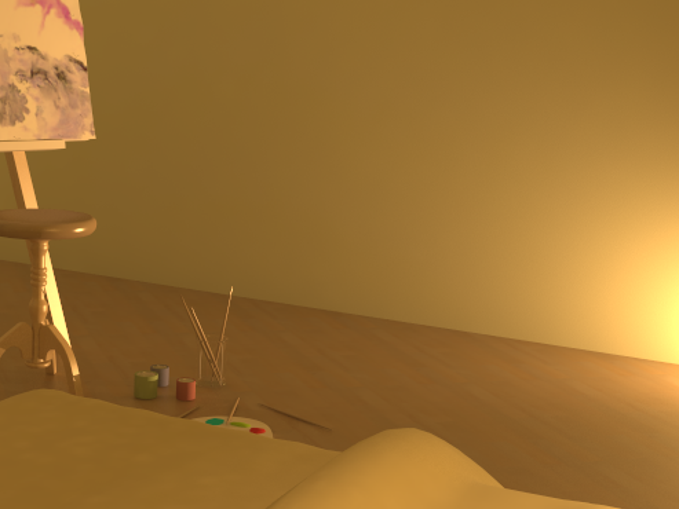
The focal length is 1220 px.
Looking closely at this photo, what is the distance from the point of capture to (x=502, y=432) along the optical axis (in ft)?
12.0

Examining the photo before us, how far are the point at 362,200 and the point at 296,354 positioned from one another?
2.97ft

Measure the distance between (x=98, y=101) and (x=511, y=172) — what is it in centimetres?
195

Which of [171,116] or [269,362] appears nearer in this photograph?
[269,362]

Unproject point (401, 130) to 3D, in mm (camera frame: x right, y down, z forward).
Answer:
(246, -502, 4965)

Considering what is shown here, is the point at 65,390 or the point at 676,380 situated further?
the point at 676,380

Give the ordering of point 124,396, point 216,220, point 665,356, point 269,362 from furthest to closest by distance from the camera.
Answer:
point 216,220 → point 665,356 → point 269,362 → point 124,396

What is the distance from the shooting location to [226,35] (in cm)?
523

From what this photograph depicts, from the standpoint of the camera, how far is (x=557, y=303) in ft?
15.8

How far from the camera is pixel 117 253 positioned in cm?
560

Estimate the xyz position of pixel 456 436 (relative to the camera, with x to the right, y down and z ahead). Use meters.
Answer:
(0.34, 0.53, 3.60)

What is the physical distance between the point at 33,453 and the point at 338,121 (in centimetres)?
327

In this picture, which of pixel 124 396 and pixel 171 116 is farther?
pixel 171 116

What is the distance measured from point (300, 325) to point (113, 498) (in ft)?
10.2

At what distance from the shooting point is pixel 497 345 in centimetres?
475

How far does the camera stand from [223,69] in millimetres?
5256

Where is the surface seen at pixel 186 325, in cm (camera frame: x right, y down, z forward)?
(-60, 28, 476)

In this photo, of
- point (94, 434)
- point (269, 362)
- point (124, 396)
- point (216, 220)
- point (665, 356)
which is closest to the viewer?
point (94, 434)

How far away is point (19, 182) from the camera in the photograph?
13.6ft

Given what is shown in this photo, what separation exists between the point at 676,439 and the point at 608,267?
3.64 feet

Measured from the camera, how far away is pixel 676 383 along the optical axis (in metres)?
4.37

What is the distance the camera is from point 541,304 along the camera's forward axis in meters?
4.83

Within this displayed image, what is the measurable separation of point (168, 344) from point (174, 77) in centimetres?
144
